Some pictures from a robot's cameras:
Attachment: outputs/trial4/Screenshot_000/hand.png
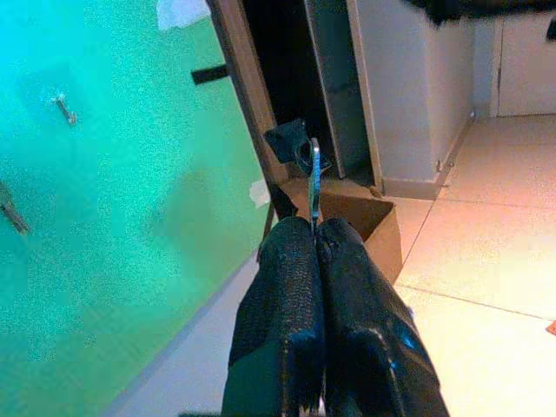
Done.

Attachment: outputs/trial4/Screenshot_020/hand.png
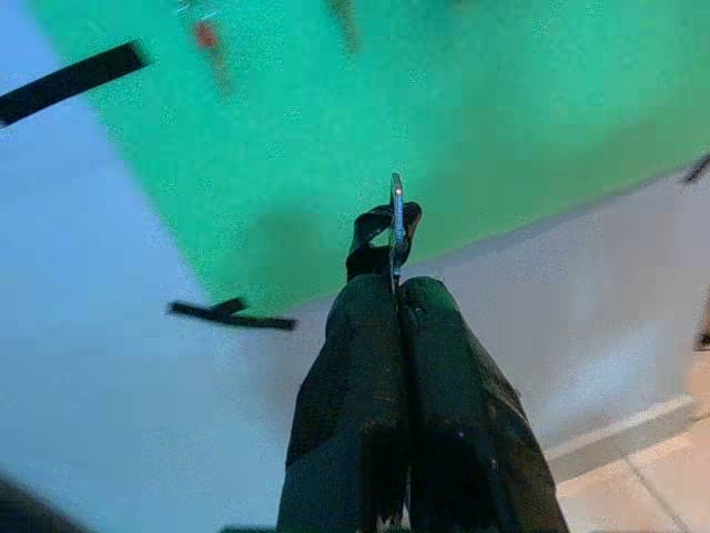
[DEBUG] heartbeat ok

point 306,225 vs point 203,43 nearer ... point 203,43
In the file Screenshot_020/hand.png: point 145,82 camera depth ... 12 inches
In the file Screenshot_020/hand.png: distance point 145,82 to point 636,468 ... 37 inches
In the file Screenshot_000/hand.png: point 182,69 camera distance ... 17 inches
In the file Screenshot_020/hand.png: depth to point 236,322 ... 18 inches
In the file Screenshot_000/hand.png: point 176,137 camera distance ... 17 inches
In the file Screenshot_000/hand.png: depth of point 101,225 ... 15 inches
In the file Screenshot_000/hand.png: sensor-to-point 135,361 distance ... 17 inches
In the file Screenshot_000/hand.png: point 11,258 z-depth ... 12 inches
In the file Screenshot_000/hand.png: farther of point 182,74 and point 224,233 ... point 224,233
